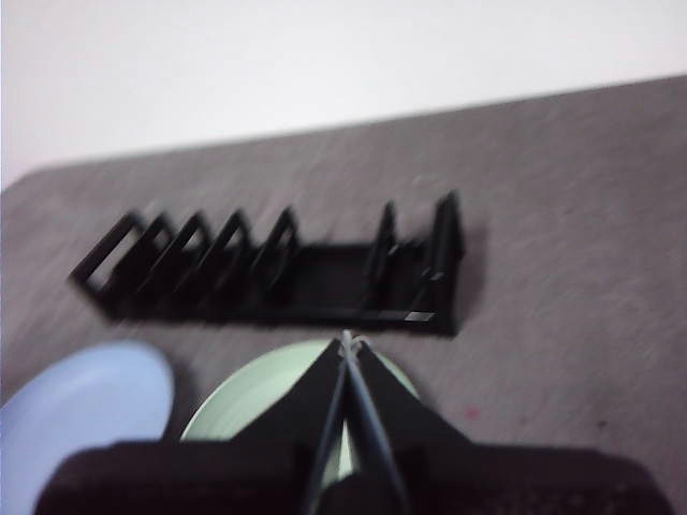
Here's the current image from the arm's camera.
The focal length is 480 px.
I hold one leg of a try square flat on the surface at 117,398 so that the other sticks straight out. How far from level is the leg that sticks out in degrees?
86
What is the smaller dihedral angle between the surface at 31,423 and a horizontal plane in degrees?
30
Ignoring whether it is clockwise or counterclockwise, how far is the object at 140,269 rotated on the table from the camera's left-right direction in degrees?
19
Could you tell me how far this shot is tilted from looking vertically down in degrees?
51
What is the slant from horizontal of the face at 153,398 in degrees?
25
